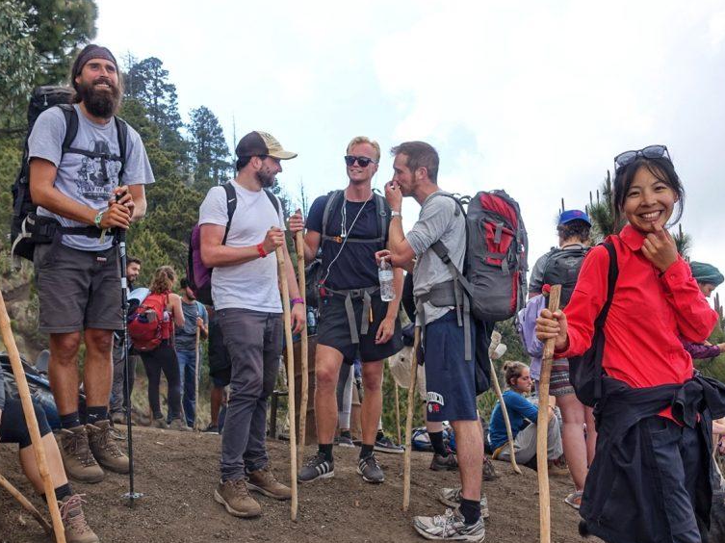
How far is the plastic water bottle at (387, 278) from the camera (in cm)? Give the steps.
Edge pixels: (384, 260), (387, 302)
True span ≈ 30.9 cm
Span in pixels = √((387 − 384)² + (302 − 260)²) = 42 px
Focal length ≈ 700 px
Distance = focal length × true span ÷ span in pixels = 700 × 30.9 ÷ 42 = 515.0 cm
